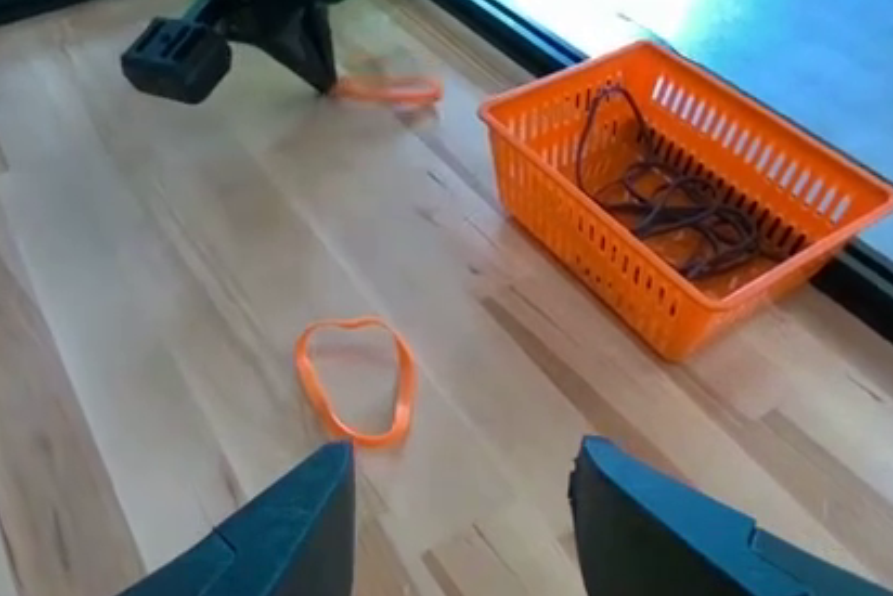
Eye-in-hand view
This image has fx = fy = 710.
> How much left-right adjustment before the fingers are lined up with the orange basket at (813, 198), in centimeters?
Right: 17 centimeters
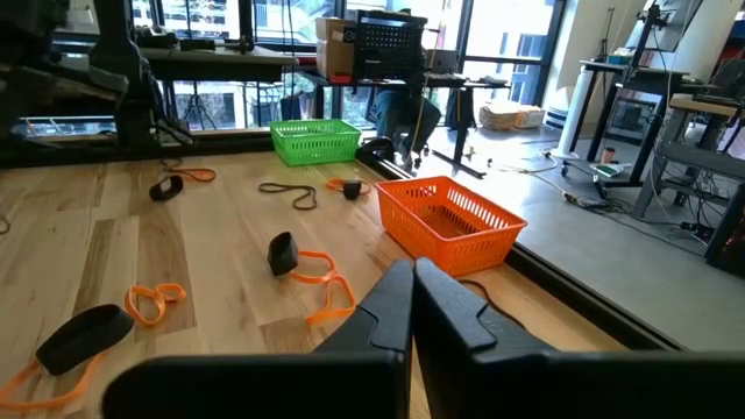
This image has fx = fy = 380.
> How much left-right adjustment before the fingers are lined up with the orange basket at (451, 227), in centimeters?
Right: 8 centimeters
